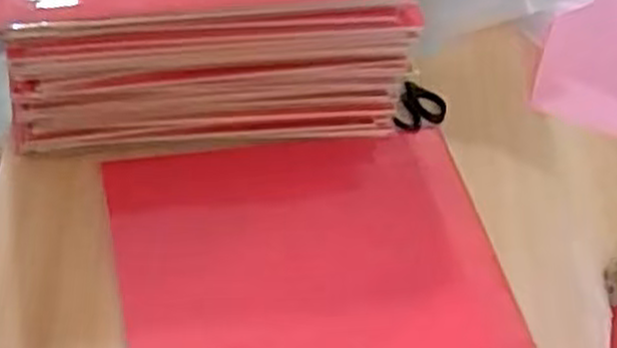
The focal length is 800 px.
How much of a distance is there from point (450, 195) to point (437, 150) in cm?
4.2

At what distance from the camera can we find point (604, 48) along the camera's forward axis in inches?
30.25

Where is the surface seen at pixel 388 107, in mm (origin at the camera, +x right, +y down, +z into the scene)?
(61, -54, 681)

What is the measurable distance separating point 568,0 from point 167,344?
0.502 metres

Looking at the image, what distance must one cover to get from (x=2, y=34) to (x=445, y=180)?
380 mm

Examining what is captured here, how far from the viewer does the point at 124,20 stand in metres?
0.552

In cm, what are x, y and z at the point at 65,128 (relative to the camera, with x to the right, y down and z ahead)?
(-19.0, -3.6, 60.3)

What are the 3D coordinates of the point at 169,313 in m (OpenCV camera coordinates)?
(-0.101, 0.101, 0.574)

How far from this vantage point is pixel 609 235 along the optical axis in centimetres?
69.0

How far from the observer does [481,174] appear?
2.334 ft

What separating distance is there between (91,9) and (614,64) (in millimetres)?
472

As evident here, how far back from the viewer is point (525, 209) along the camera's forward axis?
698mm

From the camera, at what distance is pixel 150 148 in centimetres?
65.2

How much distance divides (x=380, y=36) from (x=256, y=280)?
204 mm

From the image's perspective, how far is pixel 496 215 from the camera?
690 millimetres

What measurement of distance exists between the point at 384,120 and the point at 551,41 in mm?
178

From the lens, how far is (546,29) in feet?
2.515

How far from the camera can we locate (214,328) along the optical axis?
58.5cm
